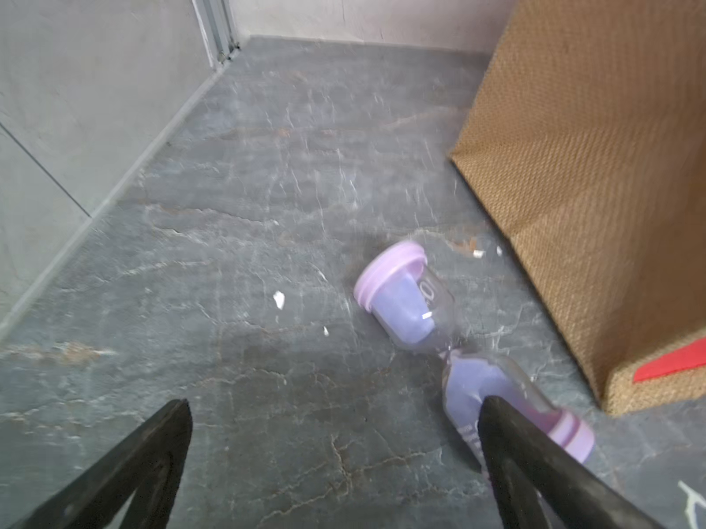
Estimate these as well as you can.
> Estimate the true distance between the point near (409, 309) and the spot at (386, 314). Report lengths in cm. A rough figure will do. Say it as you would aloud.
One centimetre
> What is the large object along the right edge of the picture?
A brown woven-textured box or bag
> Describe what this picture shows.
Two dark gripper fingers reach over a grey marbled surface where a clear and purple object with two rounded, capped ends lies near a brown woven-textured box or bag.
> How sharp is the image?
Somewhat soft and slightly blurry
